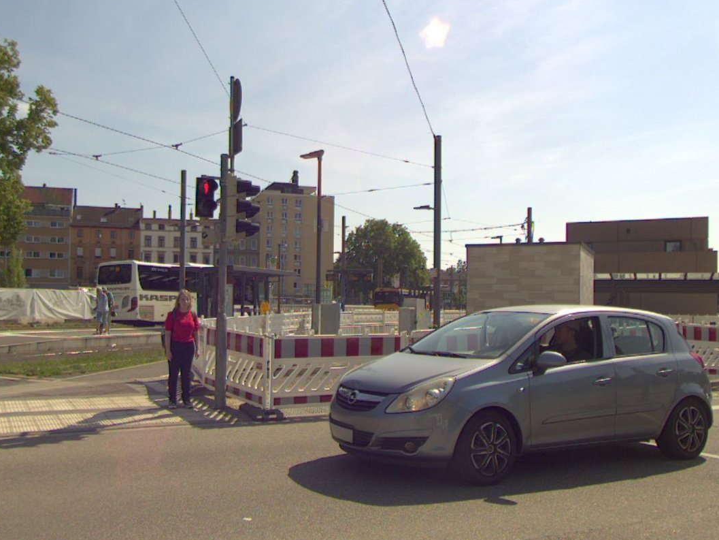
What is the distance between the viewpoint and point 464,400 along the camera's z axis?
562cm

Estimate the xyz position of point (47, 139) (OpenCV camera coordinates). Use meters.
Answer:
(-24.00, -9.72, 49.16)

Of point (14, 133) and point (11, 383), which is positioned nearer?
point (11, 383)

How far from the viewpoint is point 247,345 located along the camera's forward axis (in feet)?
29.9

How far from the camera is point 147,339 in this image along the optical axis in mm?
23118

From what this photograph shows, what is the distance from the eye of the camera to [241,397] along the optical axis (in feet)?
30.1

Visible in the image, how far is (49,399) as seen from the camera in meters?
8.81

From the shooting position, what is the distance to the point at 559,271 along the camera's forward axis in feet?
56.2

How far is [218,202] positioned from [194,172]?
0.55 meters

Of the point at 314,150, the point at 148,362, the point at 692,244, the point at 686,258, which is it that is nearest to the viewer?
the point at 148,362

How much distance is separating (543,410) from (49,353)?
14204 mm

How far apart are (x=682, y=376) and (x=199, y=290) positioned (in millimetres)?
25648

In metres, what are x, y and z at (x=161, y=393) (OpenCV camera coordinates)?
(-3.01, 1.80, 9.84)

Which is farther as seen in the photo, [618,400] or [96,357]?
[96,357]

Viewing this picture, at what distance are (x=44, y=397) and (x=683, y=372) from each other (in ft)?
25.9

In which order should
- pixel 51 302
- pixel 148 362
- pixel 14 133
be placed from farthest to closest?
pixel 14 133 → pixel 51 302 → pixel 148 362

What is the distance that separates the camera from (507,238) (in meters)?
17.6

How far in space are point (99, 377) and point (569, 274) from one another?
11.3 metres

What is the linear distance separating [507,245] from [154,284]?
19738mm

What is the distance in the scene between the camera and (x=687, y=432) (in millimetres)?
7071

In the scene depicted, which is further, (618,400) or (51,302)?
(51,302)

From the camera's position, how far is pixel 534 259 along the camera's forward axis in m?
17.4

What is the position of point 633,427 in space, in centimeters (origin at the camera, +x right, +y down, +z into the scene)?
(254, 142, 667)
